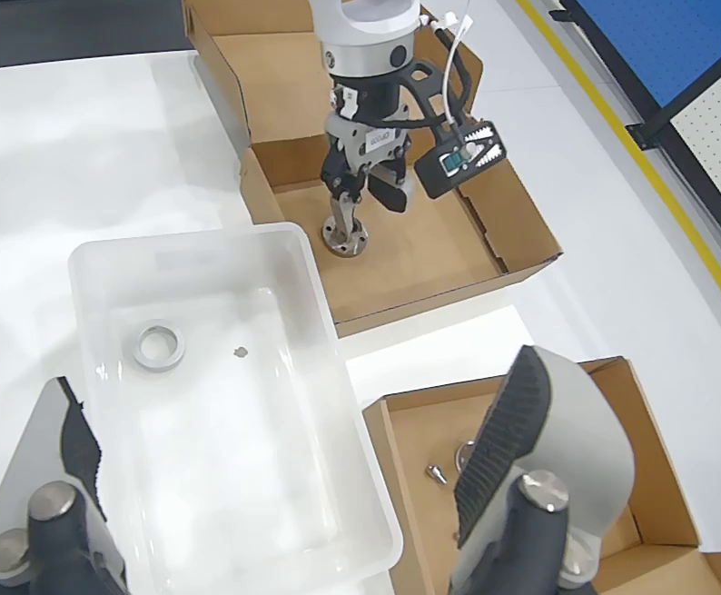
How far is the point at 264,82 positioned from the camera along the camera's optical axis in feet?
1.702

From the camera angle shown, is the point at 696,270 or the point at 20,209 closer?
the point at 20,209

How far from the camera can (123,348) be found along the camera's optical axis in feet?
1.246

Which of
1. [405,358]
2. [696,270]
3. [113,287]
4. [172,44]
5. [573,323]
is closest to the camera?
[113,287]

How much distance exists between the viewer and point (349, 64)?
1.173 ft

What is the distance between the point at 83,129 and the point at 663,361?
5.749 feet

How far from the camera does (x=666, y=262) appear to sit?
5.767 feet

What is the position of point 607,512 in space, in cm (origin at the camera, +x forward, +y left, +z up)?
(8.3, -4.5, -4.0)

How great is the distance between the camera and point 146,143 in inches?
18.80

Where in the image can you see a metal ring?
(160,343)

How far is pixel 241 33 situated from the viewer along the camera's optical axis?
57.0 centimetres

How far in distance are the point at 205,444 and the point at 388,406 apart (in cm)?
17.6

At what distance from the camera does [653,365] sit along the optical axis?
4.995 ft

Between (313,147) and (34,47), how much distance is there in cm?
64.3

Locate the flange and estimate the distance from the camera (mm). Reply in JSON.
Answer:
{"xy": [346, 234], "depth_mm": 490}

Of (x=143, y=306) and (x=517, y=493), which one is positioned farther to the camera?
(x=143, y=306)

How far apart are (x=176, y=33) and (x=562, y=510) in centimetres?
102.8

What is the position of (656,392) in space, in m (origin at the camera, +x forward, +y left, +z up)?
(1.480, -0.947, -0.315)

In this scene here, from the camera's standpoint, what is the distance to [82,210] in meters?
0.419
